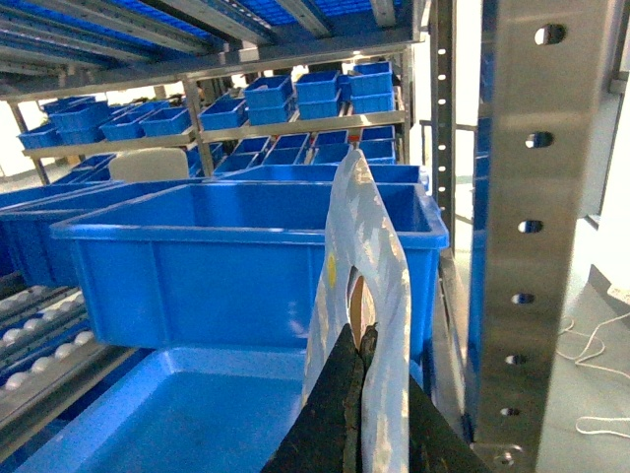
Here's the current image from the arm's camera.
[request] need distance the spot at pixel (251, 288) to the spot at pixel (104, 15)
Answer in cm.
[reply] About 56.0 cm apart.
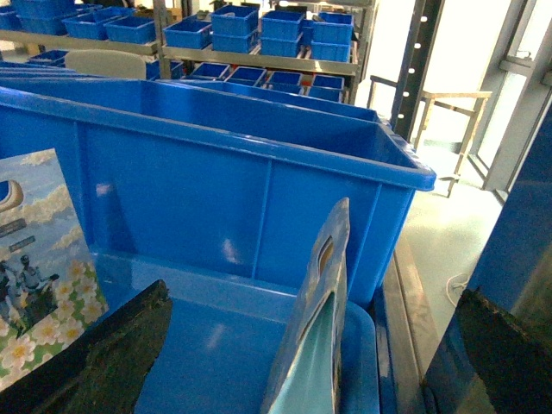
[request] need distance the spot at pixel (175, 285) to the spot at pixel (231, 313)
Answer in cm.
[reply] About 6.7 cm apart.
